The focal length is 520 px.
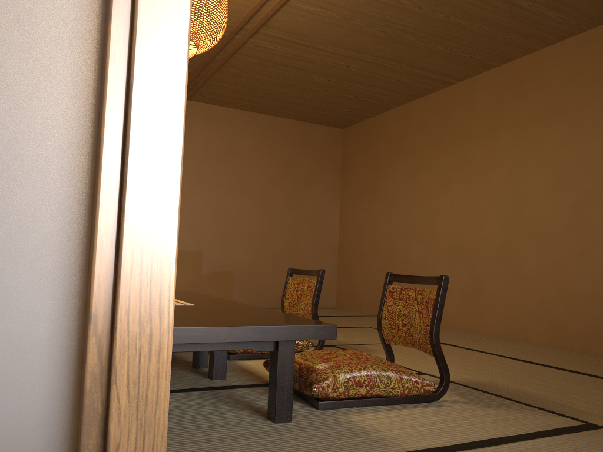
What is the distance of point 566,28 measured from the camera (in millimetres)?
4074

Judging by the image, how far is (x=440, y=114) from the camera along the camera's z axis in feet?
18.2

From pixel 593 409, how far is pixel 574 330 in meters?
1.99

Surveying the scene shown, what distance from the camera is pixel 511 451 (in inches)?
65.7

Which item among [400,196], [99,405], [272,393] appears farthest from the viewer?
[400,196]

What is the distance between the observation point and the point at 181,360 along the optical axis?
9.64ft

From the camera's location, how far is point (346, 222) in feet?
23.2

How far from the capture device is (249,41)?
4.56 m

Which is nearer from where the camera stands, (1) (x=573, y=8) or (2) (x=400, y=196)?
(1) (x=573, y=8)

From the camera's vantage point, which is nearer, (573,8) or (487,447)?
(487,447)

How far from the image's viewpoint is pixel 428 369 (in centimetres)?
298

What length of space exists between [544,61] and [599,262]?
69.5 inches

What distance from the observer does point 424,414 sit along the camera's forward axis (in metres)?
2.05

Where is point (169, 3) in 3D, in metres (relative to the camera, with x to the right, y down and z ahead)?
(-0.06, -0.11, 0.24)

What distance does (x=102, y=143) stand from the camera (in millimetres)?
227

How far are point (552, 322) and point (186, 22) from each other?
4538 mm

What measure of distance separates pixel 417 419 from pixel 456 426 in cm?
14

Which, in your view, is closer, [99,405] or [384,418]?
[99,405]

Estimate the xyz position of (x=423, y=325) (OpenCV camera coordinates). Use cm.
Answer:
(55, 40, 235)

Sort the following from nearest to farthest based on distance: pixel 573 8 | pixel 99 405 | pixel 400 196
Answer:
pixel 99 405 < pixel 573 8 < pixel 400 196

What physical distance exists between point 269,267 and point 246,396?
455cm

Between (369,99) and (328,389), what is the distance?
4581mm

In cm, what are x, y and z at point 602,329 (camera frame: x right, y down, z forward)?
(221, 68, 383)
